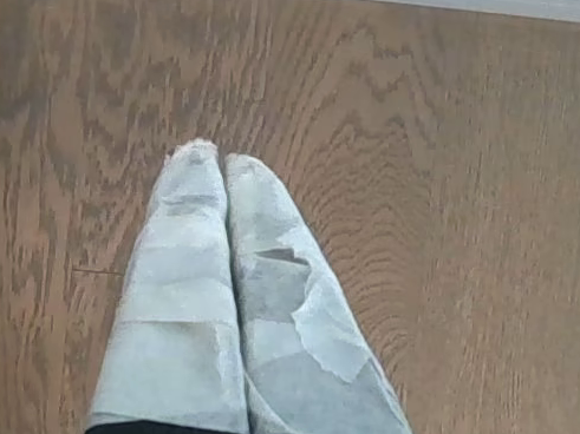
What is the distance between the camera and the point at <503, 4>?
580 mm.
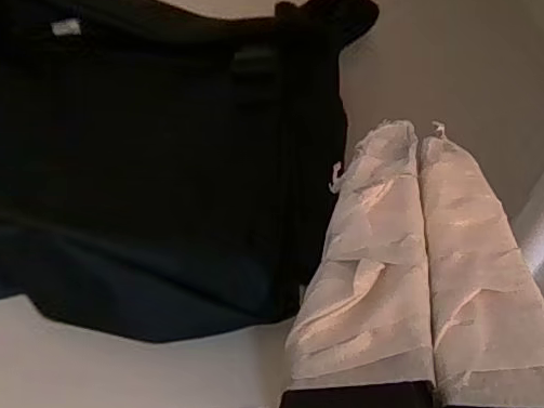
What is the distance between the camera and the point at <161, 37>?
482 mm.
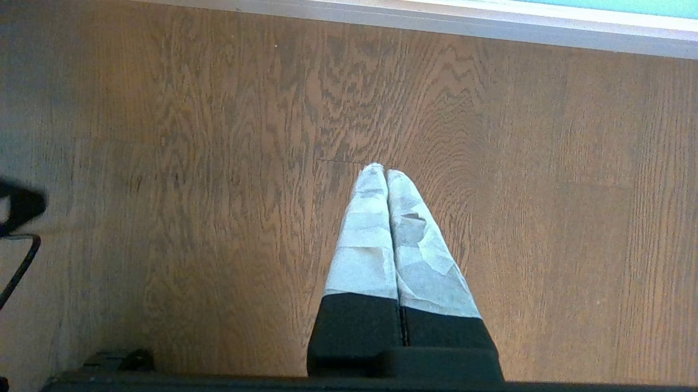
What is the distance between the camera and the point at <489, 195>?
569 mm.
